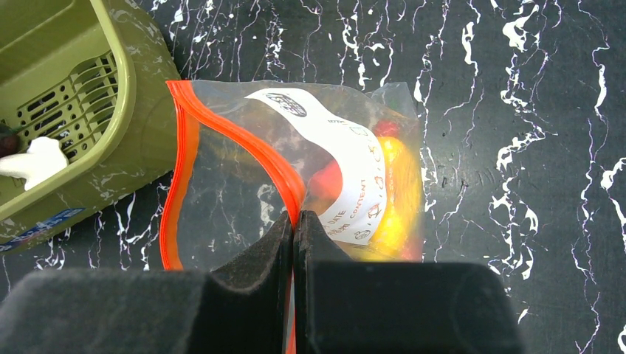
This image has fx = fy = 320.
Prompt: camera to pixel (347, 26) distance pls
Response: 0.407 metres

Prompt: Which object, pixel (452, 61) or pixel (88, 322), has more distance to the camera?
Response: pixel (452, 61)

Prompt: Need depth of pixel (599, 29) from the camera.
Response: 0.358 metres

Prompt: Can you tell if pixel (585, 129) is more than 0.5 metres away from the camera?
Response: nope

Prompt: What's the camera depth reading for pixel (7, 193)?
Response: 0.440 metres

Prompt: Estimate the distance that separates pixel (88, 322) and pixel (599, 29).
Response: 0.510 metres

